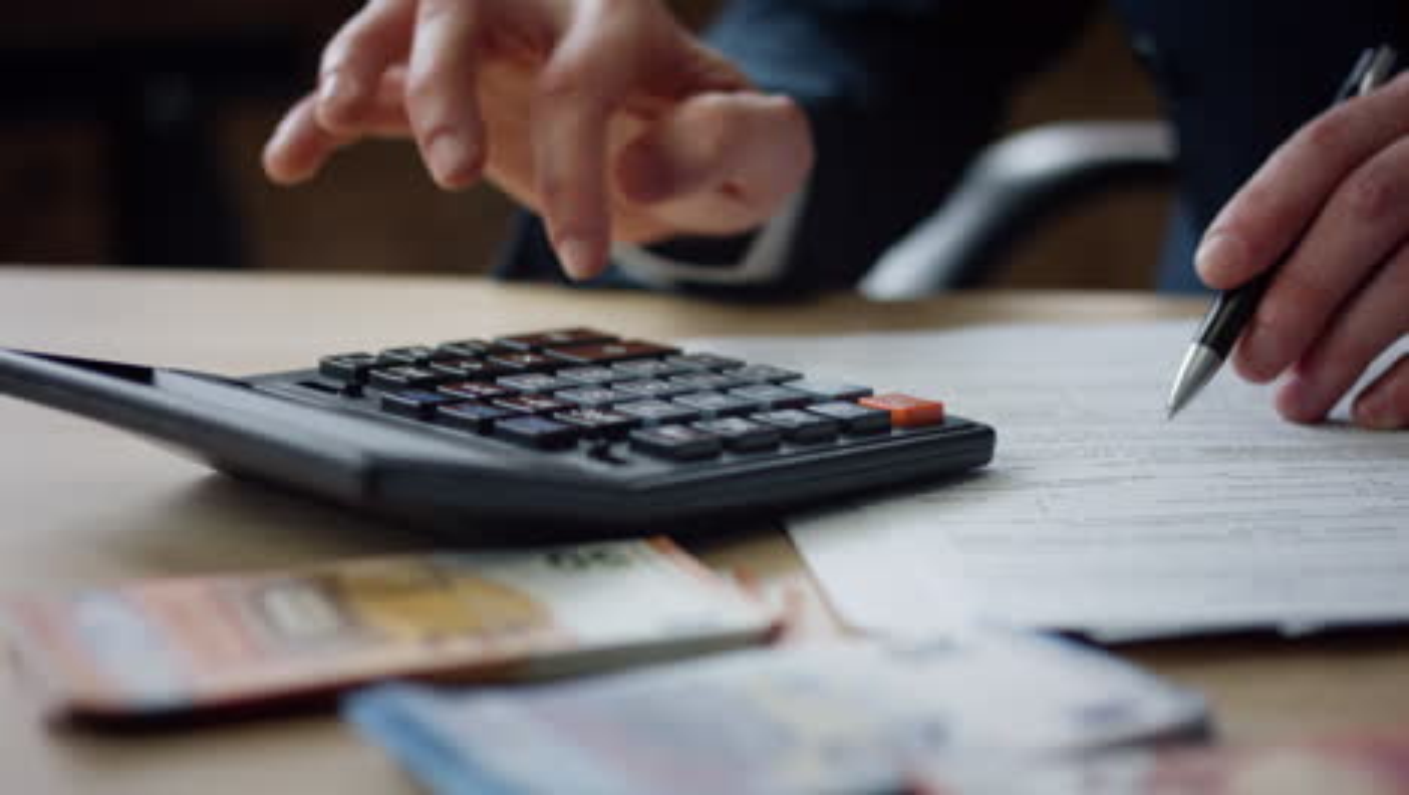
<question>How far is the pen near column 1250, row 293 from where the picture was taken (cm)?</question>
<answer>about 60.0 cm</answer>
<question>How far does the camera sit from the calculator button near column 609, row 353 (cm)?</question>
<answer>about 57.9 cm</answer>
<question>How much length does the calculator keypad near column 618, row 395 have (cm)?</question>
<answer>about 14.4 cm</answer>
